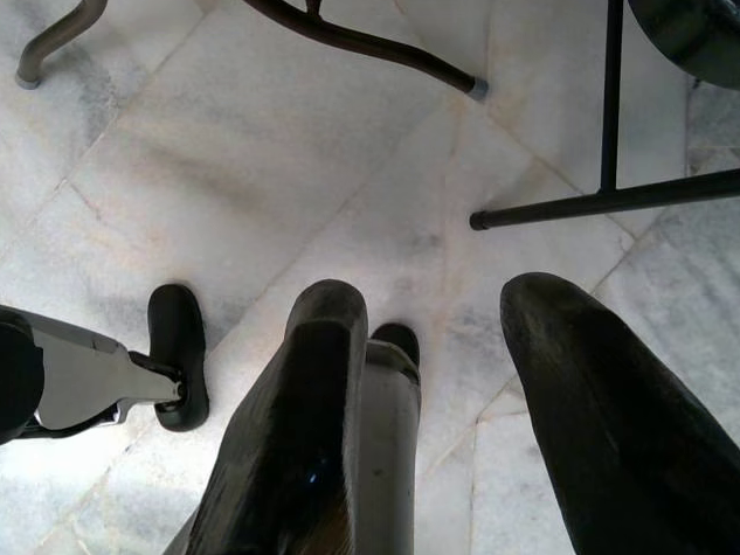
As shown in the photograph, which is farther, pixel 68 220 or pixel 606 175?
pixel 68 220

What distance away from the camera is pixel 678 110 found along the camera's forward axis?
60.4 cm

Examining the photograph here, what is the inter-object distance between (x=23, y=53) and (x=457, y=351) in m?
0.701

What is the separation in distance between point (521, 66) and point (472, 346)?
1.241 ft

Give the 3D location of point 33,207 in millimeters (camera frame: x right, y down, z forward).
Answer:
(-470, -98, 660)

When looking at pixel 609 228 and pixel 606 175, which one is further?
pixel 609 228

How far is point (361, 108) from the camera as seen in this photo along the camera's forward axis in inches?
24.84

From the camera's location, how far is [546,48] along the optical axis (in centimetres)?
62.1

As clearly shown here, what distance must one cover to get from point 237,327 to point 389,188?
0.278 metres

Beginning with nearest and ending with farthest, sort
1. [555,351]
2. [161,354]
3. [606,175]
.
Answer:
1. [555,351]
2. [606,175]
3. [161,354]

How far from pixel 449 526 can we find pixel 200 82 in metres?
0.688

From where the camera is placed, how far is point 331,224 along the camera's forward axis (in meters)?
0.634

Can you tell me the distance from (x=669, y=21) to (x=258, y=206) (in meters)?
0.507

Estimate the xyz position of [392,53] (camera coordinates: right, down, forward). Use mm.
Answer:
(26, -264, 554)

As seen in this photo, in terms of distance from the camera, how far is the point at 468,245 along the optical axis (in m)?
0.628

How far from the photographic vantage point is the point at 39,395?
321mm

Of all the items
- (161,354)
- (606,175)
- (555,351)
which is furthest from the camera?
(161,354)

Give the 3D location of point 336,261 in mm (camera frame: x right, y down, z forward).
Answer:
(-45, -22, 634)

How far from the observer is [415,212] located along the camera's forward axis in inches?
24.78

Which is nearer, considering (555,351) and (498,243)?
(555,351)

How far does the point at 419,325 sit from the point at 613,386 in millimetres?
571

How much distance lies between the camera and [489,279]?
627mm

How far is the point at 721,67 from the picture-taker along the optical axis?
0.223m
